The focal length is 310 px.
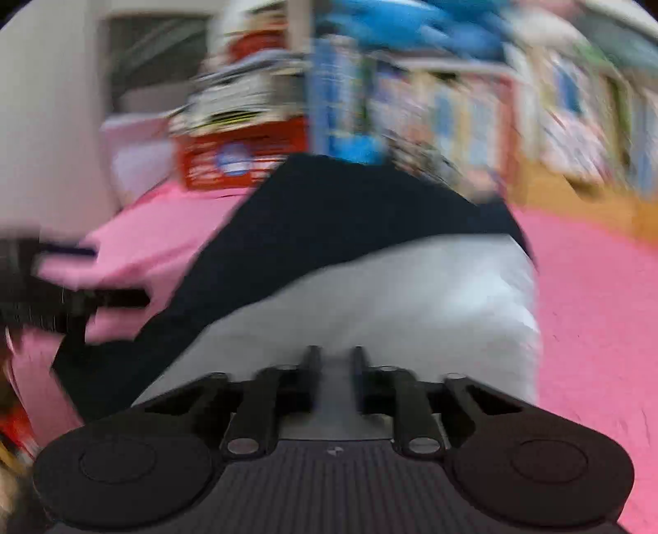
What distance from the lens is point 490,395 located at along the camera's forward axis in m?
0.075

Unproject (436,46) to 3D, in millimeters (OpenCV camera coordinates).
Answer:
(168, -394, 378)

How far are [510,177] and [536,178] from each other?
0.044m

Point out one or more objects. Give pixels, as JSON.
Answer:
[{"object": "garment", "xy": [391, 299]}]

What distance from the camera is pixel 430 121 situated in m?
0.454

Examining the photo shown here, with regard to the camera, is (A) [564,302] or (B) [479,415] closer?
(B) [479,415]

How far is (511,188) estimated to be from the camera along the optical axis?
42.0 cm

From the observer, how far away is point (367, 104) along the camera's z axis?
46.1cm

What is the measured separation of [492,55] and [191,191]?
621 millimetres

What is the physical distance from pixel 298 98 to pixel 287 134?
0.075m

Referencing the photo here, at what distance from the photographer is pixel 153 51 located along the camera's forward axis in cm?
47.4

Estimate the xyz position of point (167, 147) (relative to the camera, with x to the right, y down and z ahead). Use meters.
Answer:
(-0.393, -0.324, 0.597)

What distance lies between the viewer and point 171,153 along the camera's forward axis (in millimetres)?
612

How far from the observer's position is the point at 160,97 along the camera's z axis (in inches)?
21.35

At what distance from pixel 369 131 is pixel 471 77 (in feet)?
0.671

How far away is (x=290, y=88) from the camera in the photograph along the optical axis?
0.445 m

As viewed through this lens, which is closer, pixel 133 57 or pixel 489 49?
pixel 489 49

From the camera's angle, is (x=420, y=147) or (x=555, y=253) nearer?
(x=555, y=253)
